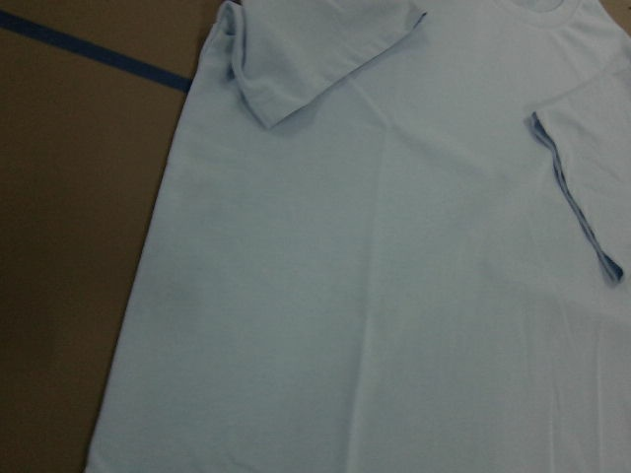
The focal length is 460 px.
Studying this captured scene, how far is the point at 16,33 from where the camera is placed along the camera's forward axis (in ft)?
0.801

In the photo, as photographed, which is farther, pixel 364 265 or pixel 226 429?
pixel 364 265

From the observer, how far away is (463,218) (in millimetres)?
354

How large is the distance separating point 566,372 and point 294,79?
311 mm

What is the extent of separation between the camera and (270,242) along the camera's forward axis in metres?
0.282

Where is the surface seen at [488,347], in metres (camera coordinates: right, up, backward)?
(0.127, -0.080, -0.338)

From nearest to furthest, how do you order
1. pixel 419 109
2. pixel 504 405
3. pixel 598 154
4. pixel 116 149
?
1. pixel 116 149
2. pixel 504 405
3. pixel 419 109
4. pixel 598 154

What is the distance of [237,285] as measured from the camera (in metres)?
0.267

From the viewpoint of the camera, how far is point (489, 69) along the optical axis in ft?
1.336

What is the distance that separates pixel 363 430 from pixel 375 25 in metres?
0.294

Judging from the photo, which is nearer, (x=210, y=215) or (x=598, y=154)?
(x=210, y=215)

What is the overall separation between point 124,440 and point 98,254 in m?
0.094

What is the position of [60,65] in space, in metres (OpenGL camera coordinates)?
(-0.140, 0.095, -0.251)

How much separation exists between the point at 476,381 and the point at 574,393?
0.341 ft

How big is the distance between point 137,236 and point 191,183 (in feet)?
0.144

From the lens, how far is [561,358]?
36.9 cm

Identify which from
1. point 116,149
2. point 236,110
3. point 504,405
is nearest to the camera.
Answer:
point 116,149

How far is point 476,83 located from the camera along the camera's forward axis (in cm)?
39.6

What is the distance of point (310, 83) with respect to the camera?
1.039 feet

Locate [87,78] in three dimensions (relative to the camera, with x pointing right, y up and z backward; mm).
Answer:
(-128, 90, -255)

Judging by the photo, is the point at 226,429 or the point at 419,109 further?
the point at 419,109

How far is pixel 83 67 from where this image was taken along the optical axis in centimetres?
25.6

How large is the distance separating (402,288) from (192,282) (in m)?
0.142
